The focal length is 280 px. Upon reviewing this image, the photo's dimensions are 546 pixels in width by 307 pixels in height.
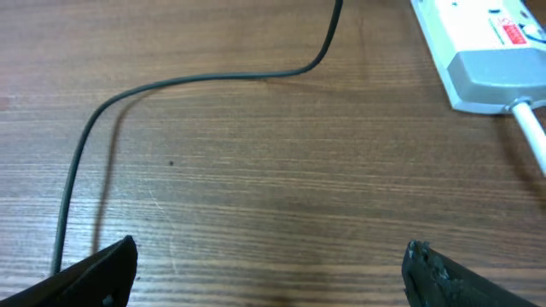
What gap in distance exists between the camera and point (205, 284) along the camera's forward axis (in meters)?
0.14

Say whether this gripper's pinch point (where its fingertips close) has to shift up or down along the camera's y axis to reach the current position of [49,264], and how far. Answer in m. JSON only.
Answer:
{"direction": "down", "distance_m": 0.027}

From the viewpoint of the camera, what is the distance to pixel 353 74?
0.20 m

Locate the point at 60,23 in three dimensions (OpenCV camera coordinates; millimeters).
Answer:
(-220, -136, 288)

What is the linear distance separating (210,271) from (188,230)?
1.03 inches

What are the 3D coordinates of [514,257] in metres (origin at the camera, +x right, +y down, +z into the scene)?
(0.116, 0.049, 0.130)

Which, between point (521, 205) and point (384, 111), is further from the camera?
point (384, 111)

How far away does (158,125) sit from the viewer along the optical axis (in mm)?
197

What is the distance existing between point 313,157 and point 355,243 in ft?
0.18

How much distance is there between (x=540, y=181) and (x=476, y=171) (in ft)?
0.10

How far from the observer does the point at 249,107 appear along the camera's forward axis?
197mm

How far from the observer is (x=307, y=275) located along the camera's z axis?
135 millimetres

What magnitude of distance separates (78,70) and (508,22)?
33.0cm

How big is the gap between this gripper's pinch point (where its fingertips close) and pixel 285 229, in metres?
0.05

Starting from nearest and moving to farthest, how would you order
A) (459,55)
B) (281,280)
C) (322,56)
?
1. (281,280)
2. (459,55)
3. (322,56)

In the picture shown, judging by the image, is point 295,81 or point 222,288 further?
point 295,81

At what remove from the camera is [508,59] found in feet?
0.53

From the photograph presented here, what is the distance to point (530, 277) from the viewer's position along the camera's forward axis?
125 millimetres

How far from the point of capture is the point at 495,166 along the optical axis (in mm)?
154

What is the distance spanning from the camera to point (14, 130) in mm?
210

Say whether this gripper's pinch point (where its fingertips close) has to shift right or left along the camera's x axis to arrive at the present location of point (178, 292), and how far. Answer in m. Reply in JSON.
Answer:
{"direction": "left", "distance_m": 0.045}

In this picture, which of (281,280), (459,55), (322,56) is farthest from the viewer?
(322,56)

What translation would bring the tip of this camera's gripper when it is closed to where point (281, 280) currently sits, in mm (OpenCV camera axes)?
(5, 28, 40)

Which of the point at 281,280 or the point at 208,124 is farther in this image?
the point at 208,124

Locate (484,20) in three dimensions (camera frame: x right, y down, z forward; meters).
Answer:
(0.141, -0.087, 0.181)

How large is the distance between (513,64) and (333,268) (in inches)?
6.14

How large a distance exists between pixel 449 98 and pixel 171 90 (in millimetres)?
198
